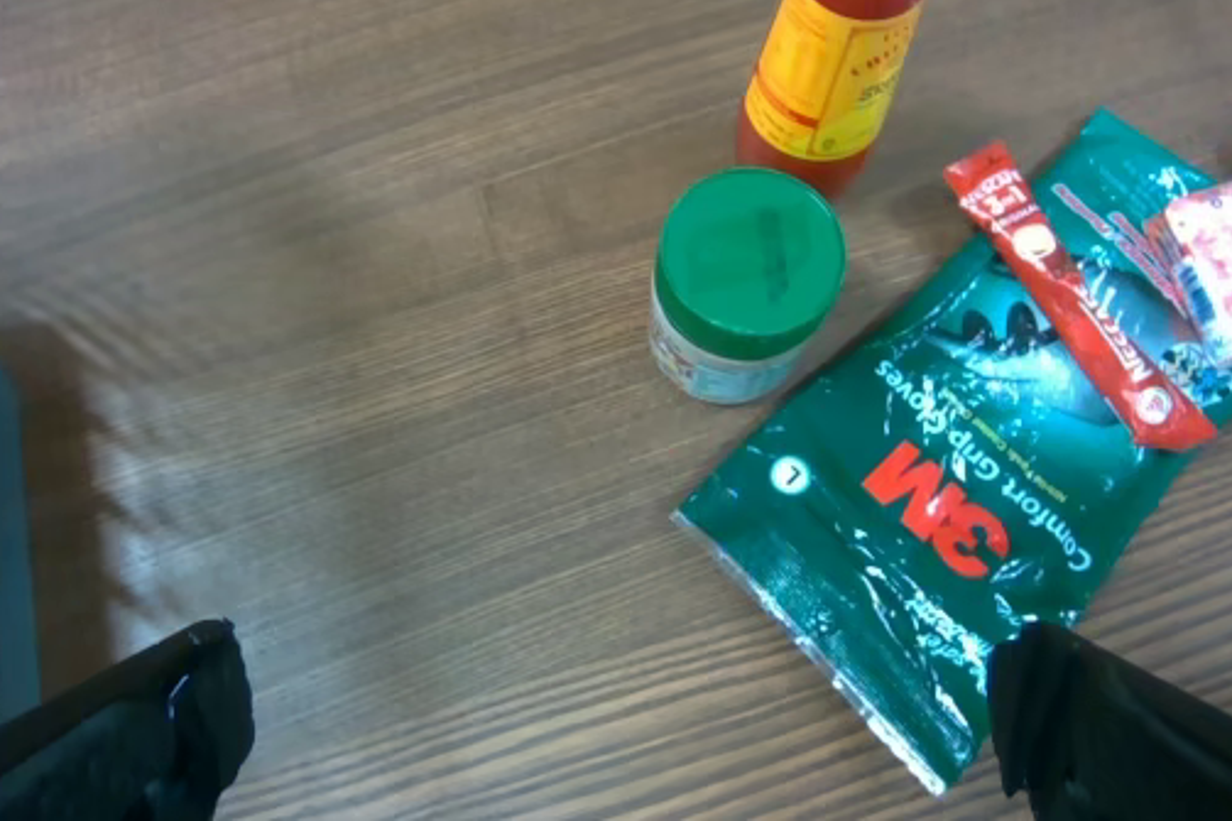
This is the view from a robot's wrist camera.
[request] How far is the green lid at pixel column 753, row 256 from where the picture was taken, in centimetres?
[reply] 27.6 centimetres
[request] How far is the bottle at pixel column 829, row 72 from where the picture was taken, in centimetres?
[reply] 28.8 centimetres
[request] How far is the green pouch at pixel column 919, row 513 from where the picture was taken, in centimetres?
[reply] 31.6 centimetres
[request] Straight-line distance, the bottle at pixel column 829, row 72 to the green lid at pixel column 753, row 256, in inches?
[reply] 3.0 inches
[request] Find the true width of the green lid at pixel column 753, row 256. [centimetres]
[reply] 6.3 centimetres
